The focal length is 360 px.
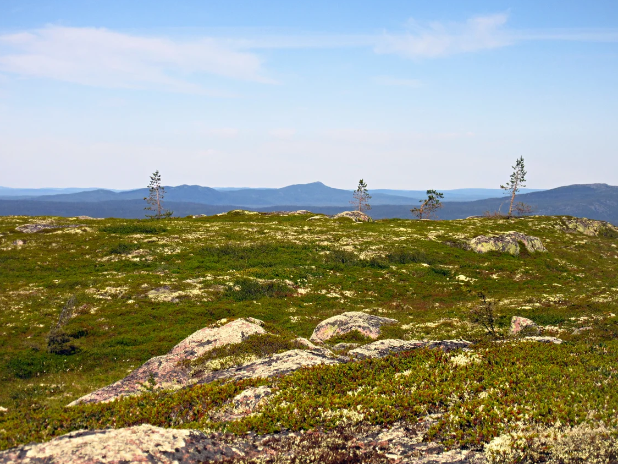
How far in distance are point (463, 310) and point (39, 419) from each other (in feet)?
117

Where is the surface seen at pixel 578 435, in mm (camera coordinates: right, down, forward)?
(6616, 5008, 8920)

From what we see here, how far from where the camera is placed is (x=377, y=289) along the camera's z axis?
46.6 metres

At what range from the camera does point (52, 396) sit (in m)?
21.0

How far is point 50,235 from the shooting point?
193 ft

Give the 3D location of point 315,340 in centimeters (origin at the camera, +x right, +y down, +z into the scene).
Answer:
(49, 809, 2655)

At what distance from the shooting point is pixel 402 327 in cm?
3004

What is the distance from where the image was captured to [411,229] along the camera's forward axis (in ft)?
260

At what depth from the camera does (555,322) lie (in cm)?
3102

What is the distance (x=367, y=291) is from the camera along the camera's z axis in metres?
45.8

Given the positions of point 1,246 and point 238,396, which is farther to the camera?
point 1,246

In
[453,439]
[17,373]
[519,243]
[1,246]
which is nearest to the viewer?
[453,439]

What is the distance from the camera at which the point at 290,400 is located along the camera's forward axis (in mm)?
12280

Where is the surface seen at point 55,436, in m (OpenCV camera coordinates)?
(-6.72, 5.44, 9.33)

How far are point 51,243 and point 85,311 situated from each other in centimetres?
2858

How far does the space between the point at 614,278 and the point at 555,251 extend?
1408 cm

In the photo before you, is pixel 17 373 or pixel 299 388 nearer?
pixel 299 388

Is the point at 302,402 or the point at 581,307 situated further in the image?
the point at 581,307

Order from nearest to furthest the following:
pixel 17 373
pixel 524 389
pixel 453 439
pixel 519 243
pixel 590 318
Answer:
pixel 453 439, pixel 524 389, pixel 17 373, pixel 590 318, pixel 519 243

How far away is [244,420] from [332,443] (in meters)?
2.82

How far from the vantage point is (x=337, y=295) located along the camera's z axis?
43.7 m

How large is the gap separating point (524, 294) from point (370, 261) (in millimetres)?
20530

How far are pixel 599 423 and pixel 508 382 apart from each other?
3.22 metres
